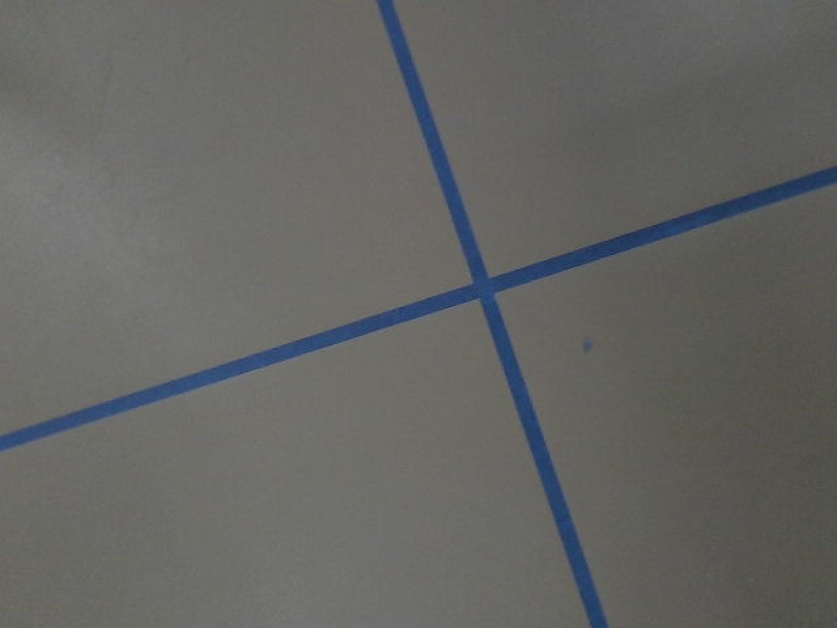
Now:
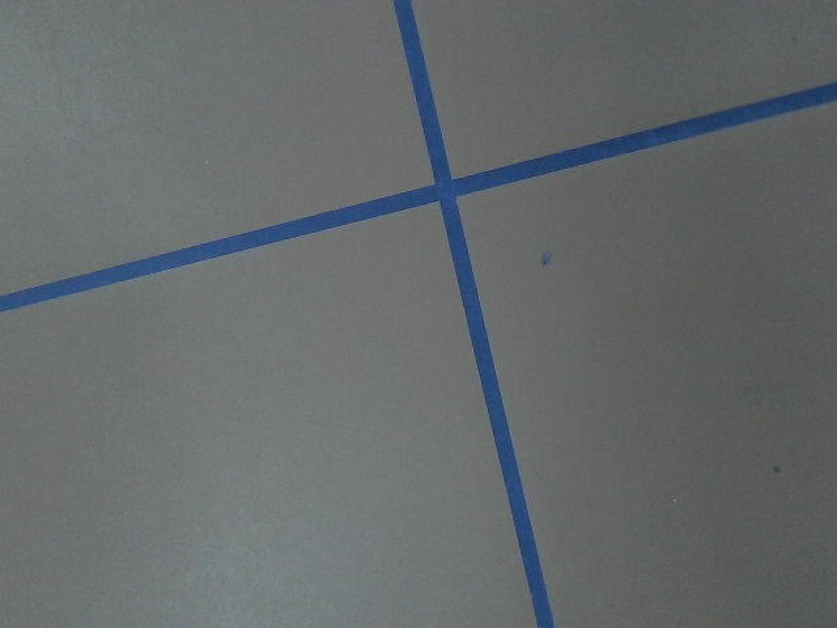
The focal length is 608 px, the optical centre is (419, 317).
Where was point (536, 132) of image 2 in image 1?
[565, 229]
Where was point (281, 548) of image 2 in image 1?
out of view
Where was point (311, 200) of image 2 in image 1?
[358, 307]
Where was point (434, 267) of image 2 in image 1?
[480, 361]
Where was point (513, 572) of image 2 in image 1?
out of view
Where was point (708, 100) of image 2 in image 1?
[721, 188]
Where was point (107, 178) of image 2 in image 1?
[164, 300]
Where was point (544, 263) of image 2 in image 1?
[585, 349]
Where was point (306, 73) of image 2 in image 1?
[347, 193]
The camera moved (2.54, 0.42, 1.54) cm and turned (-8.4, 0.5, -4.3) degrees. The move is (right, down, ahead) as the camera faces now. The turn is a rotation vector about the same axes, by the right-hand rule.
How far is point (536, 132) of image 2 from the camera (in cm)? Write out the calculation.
Same point in image 1: (565, 229)
Lens distortion: small
With the camera's turn undone = (565, 229) rotated by (8.4, -0.5, 4.3) degrees = (574, 147)
Shift in x = 574 - 536 = 38 px
Pixels from centre = 574 - 419 = 155 px
Depth = (focal length * move right - pixels from centre * move ahead) / shift = (608 * 2.54 - 155 * 1.54) / 38 = (1544.32 - 238.7) / 38 = 1305.62 / 38 = 34.4 cm
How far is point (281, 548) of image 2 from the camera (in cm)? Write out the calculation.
Same point in image 1: out of view, so can't triangulate
Depth by eye ~ 38.8 cm
